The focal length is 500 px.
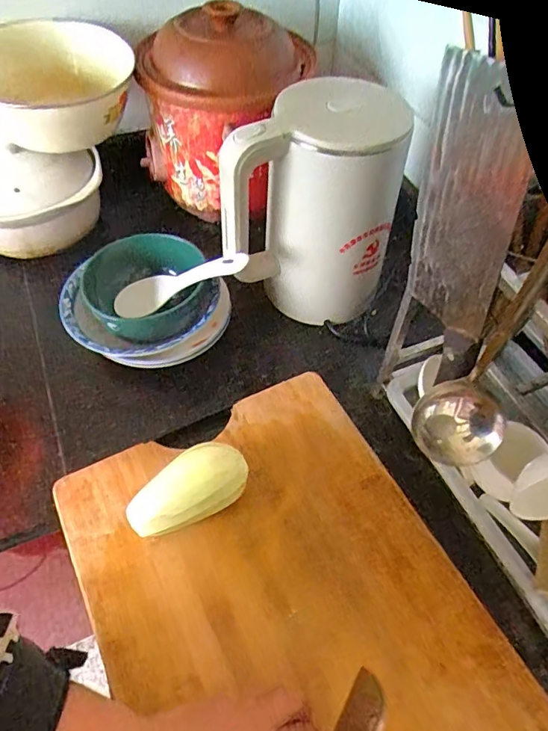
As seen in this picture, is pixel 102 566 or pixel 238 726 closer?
pixel 238 726

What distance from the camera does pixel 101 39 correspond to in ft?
2.088

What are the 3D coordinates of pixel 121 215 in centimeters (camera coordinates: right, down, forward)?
(-23.9, -23.4, 78.7)

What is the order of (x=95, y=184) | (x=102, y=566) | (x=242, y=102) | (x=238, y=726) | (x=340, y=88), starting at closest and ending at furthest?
(x=238, y=726) → (x=102, y=566) → (x=340, y=88) → (x=242, y=102) → (x=95, y=184)

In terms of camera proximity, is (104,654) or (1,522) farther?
(1,522)

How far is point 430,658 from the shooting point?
407mm

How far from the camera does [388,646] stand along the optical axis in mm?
409

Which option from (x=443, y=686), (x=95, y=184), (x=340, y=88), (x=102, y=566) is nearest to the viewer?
(x=443, y=686)

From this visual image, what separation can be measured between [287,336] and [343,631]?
33.2 cm

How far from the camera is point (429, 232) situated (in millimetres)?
378

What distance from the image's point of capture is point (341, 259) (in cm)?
58.8

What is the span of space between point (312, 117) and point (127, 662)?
1.667ft

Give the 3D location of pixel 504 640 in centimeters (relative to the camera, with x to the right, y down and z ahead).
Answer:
(19.1, 22.9, 41.8)

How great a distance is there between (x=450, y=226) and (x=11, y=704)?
0.388m

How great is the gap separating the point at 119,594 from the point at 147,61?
2.074 ft

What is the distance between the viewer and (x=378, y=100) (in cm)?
48.9

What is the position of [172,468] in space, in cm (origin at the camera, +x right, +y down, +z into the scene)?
(-8.9, 9.0, 44.1)

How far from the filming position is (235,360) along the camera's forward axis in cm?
60.3

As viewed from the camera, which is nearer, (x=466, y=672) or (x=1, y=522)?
(x=466, y=672)

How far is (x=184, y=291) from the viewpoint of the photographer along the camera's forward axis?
1.824 feet

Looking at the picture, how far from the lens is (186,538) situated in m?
0.459

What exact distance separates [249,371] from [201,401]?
2.62 inches

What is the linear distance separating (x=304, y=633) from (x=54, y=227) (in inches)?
23.04
